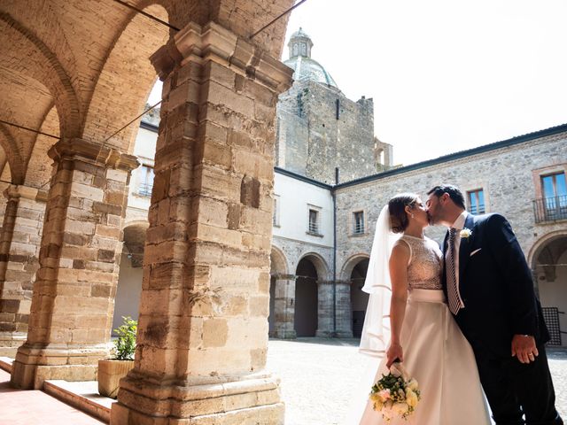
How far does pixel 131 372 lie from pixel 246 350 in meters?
0.87

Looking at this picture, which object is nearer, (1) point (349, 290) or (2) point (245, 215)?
(2) point (245, 215)

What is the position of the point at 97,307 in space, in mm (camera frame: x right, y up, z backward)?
(-2561, -1308, -6062)

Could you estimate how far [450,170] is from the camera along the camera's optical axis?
56.9 feet

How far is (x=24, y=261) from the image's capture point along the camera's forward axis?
28.0 feet

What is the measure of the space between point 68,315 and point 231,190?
144 inches

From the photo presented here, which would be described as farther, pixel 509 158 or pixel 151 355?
pixel 509 158

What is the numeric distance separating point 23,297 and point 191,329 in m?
6.94

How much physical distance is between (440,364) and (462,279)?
1.61ft

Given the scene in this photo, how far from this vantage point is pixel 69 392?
15.6 feet

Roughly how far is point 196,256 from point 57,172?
4.30m

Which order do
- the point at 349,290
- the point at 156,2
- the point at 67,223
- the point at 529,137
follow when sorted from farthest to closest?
the point at 349,290 → the point at 529,137 → the point at 67,223 → the point at 156,2

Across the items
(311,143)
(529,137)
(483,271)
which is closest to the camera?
(483,271)

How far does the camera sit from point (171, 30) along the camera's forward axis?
4.16 metres

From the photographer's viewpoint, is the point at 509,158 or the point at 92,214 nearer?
the point at 92,214

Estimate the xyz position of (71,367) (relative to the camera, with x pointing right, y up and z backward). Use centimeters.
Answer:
(-272, -198, -566)

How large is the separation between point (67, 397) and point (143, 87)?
4.14 m

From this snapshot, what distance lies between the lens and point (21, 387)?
18.2 ft

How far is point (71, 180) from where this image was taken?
20.3 feet

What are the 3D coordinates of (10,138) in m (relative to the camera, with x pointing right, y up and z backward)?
(-5.24, 1.42, -8.47)

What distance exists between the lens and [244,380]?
3.26m

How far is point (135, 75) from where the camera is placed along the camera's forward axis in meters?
6.30

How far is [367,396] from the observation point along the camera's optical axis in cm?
274
